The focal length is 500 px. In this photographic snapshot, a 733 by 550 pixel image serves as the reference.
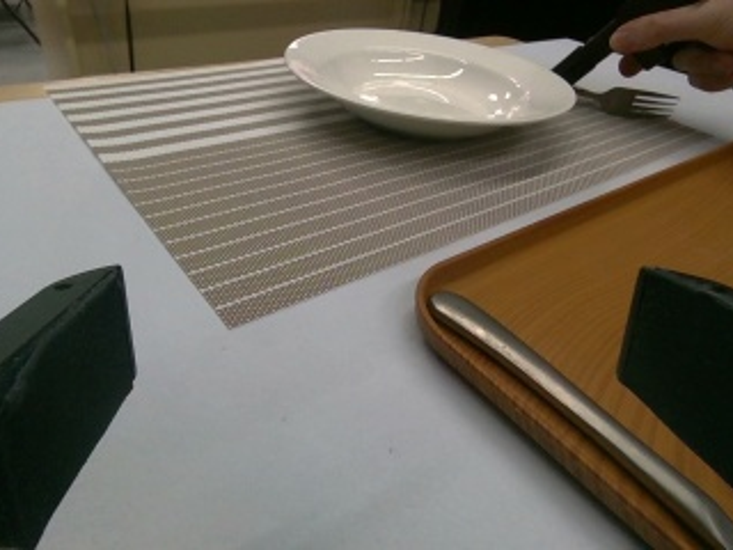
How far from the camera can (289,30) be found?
1.669 m

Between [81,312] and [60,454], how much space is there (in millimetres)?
20

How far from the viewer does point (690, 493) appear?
0.497ft

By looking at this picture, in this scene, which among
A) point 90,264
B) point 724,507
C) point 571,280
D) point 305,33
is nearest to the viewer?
point 724,507

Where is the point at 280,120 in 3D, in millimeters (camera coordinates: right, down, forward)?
(-62, -111, 353)

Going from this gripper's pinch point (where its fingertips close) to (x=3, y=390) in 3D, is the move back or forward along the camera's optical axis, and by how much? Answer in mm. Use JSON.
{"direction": "back", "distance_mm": 58}

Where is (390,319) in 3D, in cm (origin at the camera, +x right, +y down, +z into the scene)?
(0.9, 1.8, 20.6)

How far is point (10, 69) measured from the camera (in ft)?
7.070

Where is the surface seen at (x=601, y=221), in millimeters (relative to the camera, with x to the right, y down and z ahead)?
(130, -30, 288)

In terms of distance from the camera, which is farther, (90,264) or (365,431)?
(90,264)

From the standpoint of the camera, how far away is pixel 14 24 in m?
2.681

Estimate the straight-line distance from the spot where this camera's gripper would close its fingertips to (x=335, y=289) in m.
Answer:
0.105

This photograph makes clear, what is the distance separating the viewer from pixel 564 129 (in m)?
0.414

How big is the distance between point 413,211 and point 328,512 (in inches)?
6.86

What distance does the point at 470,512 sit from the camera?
14.7cm

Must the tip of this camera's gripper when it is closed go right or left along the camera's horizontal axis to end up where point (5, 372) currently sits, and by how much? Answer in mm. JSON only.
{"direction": "left", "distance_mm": 42}

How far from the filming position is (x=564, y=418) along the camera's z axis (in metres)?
0.173

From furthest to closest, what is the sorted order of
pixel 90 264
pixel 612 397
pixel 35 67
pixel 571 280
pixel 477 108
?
pixel 35 67 → pixel 477 108 → pixel 571 280 → pixel 90 264 → pixel 612 397

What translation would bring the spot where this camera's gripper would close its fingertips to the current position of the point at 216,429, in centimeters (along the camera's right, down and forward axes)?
(-4.8, 4.7, 4.3)

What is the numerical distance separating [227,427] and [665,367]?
12.1 cm

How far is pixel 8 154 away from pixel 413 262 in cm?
23.7

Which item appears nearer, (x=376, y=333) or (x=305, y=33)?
(x=376, y=333)

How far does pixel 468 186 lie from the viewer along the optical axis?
309mm

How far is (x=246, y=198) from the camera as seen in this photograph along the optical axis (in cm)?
26.4

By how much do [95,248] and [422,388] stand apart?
156mm

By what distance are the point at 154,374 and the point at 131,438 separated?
25 mm

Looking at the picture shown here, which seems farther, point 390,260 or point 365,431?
point 390,260
